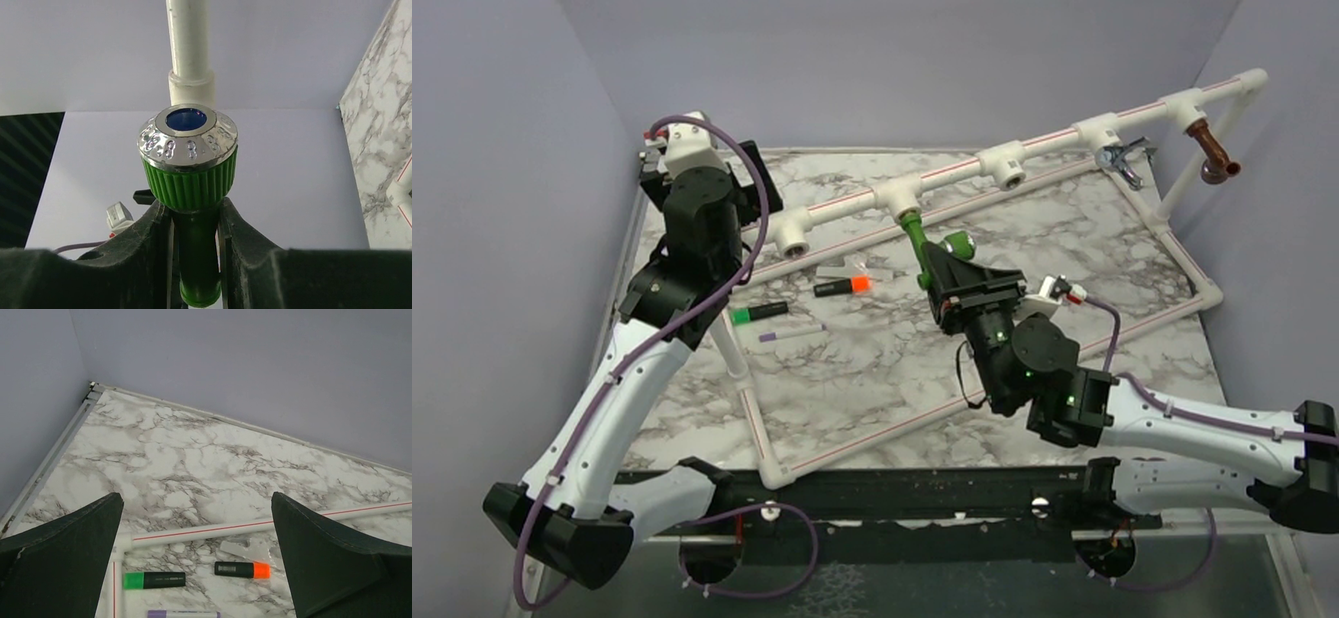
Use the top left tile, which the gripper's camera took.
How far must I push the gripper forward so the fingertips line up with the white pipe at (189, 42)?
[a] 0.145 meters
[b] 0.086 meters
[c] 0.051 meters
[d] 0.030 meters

b

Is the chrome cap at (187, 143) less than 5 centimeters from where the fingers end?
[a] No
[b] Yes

a

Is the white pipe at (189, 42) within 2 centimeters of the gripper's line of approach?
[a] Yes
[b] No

b

